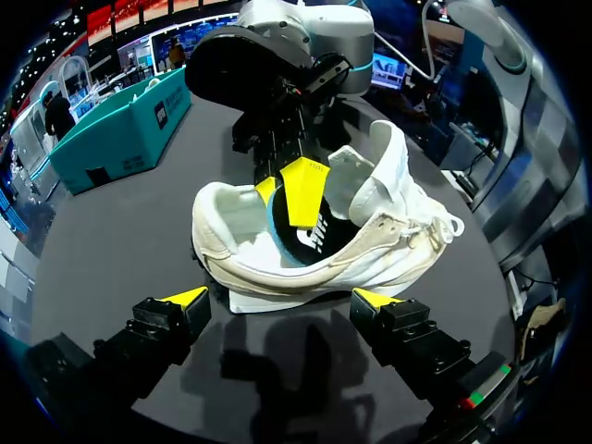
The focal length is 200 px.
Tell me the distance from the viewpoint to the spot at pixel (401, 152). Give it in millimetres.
92 millimetres

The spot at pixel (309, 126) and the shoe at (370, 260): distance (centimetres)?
9.8 centimetres

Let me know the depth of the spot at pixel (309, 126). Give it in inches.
4.7 inches

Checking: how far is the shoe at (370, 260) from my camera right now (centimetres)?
12.2 centimetres

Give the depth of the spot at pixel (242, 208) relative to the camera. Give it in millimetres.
145 millimetres

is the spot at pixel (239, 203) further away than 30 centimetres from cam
no

